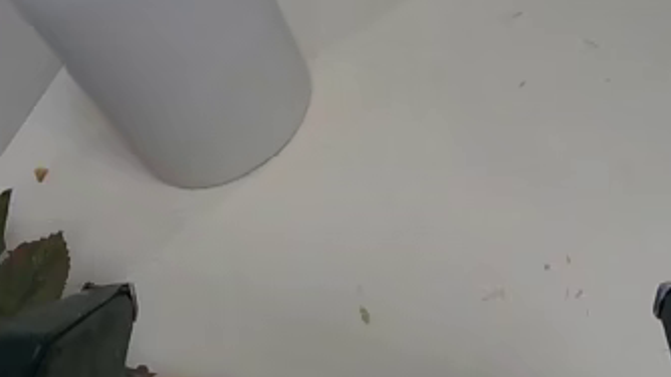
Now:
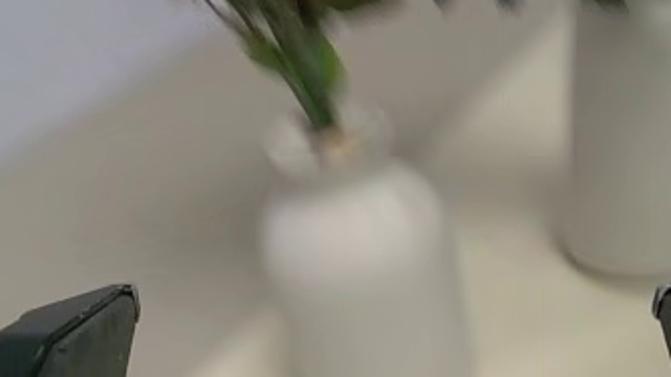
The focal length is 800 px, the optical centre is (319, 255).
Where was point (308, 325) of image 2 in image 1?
[79, 43]
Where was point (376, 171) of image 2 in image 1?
out of view
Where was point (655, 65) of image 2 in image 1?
out of view
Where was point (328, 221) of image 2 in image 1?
out of view
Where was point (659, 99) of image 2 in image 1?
out of view
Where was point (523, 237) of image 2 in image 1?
out of view
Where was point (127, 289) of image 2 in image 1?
on the gripper
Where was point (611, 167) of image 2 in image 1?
out of view
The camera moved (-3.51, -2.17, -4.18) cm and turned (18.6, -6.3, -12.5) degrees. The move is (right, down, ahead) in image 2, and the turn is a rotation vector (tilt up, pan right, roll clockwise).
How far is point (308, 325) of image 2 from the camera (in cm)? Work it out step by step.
In image 1: (79, 43)
Lens distortion: small
Without the rotation = (79, 43) rotated by (-18.6, 6.3, 12.5) degrees = (200, 273)
Shift in x = 200 - 308 = -108 px
Pixels from centre = 200 - 319 = -119 px
Depth = (focal length * move right - pixels from centre * move ahead) / shift = (800 * (-3.51) - (-119) * (-4.18)) / (-108) = (-2808 - 497.42) / (-108) = -3305.42 / (-108) = 30.6 cm
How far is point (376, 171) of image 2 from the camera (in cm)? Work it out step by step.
In image 1: out of view, so can't triangulate
Estimated depth ≈ 29.0 cm
